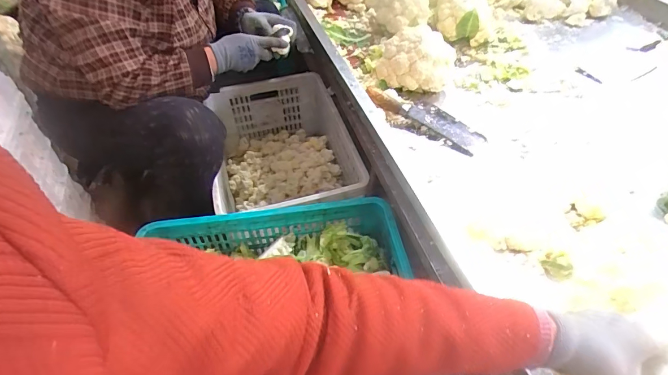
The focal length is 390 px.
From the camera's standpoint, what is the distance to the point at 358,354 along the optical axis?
32.6 cm

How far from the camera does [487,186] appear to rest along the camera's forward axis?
0.72 m

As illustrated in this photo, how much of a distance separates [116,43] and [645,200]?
3.379 feet

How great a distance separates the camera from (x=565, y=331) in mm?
333

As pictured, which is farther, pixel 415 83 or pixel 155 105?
pixel 415 83

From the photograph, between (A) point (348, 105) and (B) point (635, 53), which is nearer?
(A) point (348, 105)

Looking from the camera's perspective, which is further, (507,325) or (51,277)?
(507,325)

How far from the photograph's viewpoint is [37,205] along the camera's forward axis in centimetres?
15.2

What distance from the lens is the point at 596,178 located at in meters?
0.75

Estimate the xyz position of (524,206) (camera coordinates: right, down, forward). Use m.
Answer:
(0.334, 0.033, 0.678)

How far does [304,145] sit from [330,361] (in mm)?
879

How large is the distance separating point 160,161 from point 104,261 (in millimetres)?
588

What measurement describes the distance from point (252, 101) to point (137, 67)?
0.45 metres

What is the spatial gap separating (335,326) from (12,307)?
0.23 meters

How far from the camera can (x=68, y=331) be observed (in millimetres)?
145

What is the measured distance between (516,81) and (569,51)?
0.28m

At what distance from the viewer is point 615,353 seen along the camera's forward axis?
12.94 inches

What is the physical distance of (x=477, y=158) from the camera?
78.9 cm

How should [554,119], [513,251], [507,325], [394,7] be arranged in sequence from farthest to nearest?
[394,7], [554,119], [513,251], [507,325]

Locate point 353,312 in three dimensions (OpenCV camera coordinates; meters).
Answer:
(0.016, 0.105, 0.324)

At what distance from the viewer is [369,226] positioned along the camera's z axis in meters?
0.88

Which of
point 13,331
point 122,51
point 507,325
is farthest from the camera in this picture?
point 122,51

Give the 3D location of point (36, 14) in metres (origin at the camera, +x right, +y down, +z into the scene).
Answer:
(-0.583, -0.339, 0.759)
